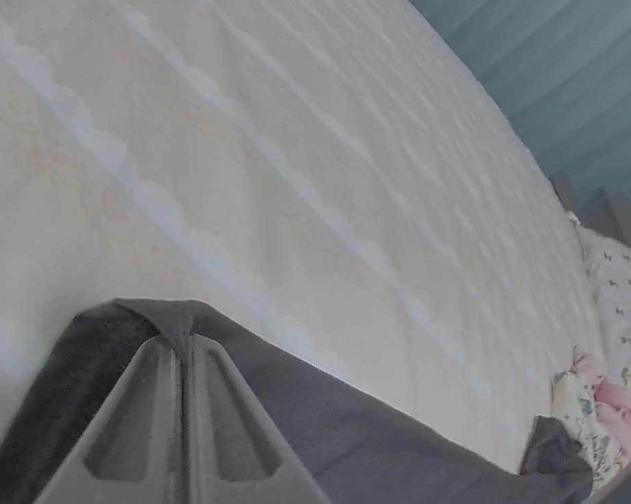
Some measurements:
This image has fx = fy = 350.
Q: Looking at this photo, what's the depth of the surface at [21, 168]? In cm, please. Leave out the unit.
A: 9.2
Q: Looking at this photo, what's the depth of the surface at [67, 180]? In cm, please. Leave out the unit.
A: 10.5
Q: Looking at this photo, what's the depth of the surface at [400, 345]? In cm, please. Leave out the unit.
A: 22.3
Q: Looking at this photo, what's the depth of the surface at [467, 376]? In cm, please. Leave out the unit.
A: 27.6
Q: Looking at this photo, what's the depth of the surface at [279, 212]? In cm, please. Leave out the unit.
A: 18.2
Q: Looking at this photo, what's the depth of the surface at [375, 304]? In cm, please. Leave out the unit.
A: 21.7
